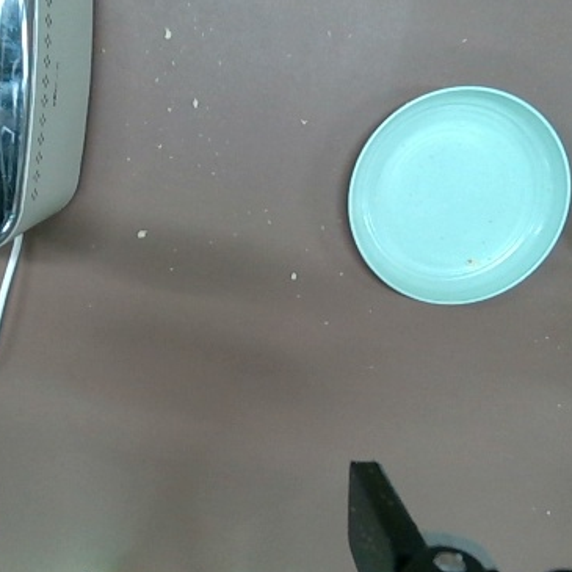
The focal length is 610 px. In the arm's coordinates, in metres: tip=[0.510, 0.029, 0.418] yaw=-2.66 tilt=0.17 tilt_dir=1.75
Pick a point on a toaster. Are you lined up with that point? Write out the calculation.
Toaster: pixel (57, 49)
Going straight down, the gripper lands at: (221, 201)
Gap right in the picture ≈ -0.110 m
Gap up in the picture ≈ 0.132 m
Picture right, in the arm's axes = (cos(yaw), sin(yaw)) = (cos(-2.66), sin(-2.66)) = (-0.886, -0.463)
Picture up, in the arm's axes = (-sin(yaw), cos(yaw)) = (0.463, -0.886)
Move = gap right * picture right + gap up * picture up = -0.110 * (-0.886, -0.463) + 0.132 * (0.463, -0.886) = (0.159, -0.066) m
New position = tip + move = (0.510, 0.029) + (0.159, -0.066) = (0.669, -0.037) m
Distance to move = sqrt(0.159^2 + (-0.066)^2) = 0.172 m
Lined up (within 0.02 m)? 0.172 >= 0.02, so no
